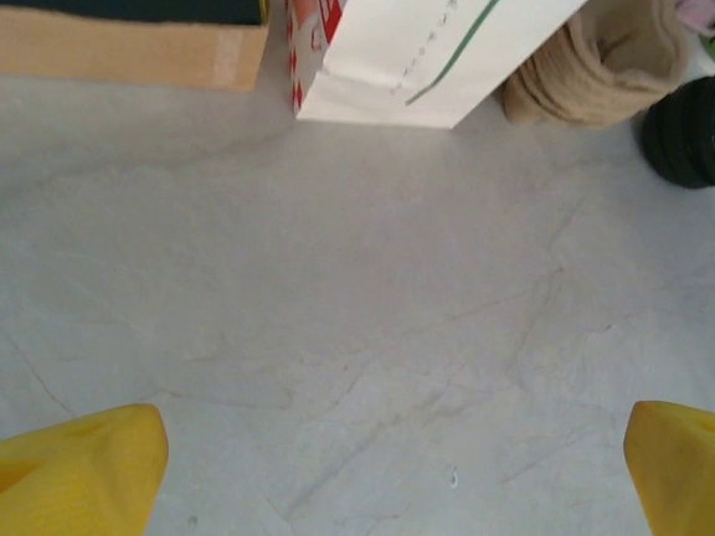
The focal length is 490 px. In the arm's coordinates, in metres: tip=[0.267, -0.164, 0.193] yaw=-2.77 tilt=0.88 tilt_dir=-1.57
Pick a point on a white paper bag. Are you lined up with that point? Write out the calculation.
White paper bag: at (406, 32)
Going straight down, the gripper lands at: (250, 425)
Error right in the picture ~ 0.039 m
Error up in the picture ~ 0.172 m
Picture right, in the arm's axes = (cos(yaw), sin(yaw)) = (cos(-2.77), sin(-2.77)) = (-0.932, -0.363)
Picture up, in the arm's axes = (-sin(yaw), cos(yaw)) = (0.363, -0.932)
Move = error right * picture right + error up * picture up = 0.039 * (-0.932, -0.363) + 0.172 * (0.363, -0.932) = (0.026, -0.174) m
New position = tip + move = (0.267, -0.164) + (0.026, -0.174) = (0.293, -0.338) m
Distance to move = sqrt(0.026**2 + (-0.174)**2) = 0.176 m
Lined up (within 0.02 m)? 0.176 >= 0.02, so no
